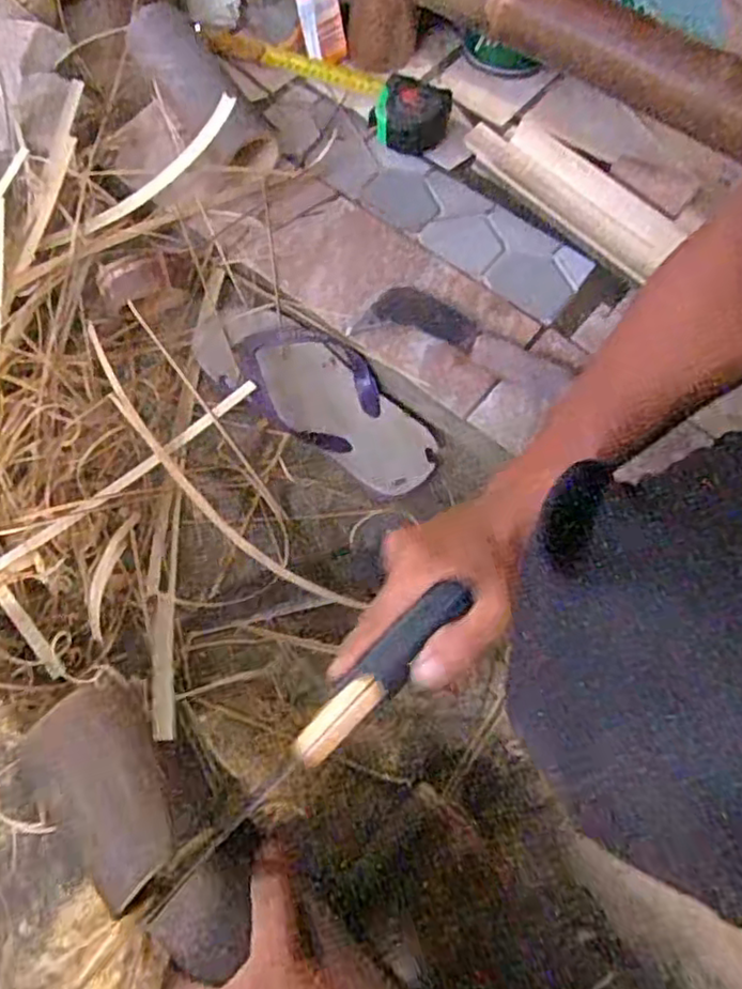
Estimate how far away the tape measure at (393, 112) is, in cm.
78.7
